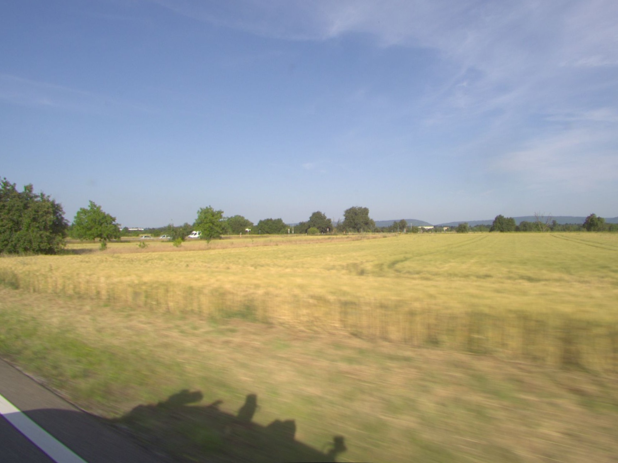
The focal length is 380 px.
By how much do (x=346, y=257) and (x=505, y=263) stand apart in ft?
29.0

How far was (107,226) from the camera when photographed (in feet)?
239

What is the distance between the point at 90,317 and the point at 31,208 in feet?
84.0

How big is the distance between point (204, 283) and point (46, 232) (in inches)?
1008

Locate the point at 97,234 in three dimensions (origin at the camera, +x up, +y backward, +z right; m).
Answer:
(-0.63, -71.36, -38.67)

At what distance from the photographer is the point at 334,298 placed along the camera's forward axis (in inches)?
265

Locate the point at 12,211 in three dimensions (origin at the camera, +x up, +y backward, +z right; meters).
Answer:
(1.38, -28.93, -21.70)

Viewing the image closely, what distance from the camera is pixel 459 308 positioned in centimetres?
606

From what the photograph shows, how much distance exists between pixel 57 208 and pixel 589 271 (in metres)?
35.7

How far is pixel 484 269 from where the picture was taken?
1512cm

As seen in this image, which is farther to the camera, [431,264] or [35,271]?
[431,264]

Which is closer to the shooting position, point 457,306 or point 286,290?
point 457,306

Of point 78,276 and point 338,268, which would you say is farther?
point 338,268

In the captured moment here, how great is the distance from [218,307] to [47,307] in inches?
164

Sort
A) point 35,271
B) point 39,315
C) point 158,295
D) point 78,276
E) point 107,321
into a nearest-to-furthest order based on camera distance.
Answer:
point 107,321
point 39,315
point 158,295
point 78,276
point 35,271

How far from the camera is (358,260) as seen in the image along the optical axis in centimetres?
2134

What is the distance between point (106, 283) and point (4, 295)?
3.35 meters

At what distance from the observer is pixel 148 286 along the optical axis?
9227 millimetres

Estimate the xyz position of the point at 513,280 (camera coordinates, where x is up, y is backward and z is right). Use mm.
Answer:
(-1515, -11946, 6604)

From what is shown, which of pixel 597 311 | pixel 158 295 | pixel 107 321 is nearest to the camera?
pixel 597 311

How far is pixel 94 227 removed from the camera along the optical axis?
2828 inches

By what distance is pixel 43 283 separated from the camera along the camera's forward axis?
40.4 feet

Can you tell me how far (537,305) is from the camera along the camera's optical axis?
5.65 m
